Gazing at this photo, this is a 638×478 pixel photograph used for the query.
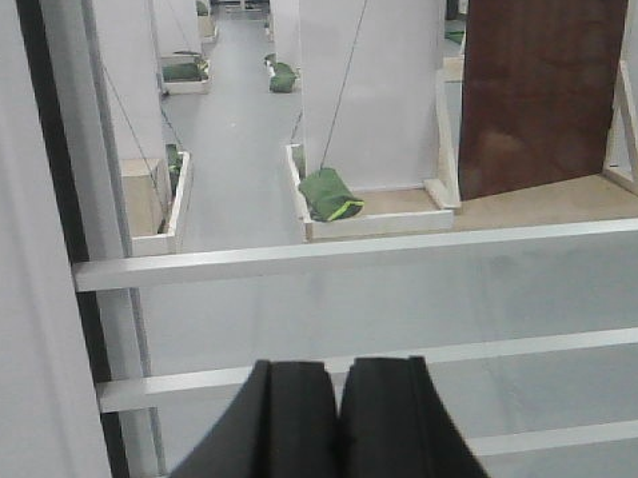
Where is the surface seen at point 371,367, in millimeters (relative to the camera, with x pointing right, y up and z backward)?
(8, -20, -104)

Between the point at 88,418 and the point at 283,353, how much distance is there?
101 millimetres

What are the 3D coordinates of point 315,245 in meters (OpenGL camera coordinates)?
(-0.001, -0.003, -0.335)

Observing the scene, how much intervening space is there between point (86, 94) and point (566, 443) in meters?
0.317

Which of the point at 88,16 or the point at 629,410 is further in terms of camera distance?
the point at 629,410

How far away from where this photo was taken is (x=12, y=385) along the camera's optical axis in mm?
318

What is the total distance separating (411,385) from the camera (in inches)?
3.97

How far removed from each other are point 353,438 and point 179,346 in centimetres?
25.8

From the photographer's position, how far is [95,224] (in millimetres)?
321

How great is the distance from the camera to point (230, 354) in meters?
0.346

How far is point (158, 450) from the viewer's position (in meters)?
0.351

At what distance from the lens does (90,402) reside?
1.085ft

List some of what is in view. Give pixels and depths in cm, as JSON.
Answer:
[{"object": "bars", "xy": [326, 258], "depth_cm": 32.5}]

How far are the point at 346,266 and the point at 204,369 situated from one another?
0.299ft

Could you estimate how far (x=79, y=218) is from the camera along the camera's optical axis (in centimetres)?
31.9

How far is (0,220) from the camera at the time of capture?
292 mm
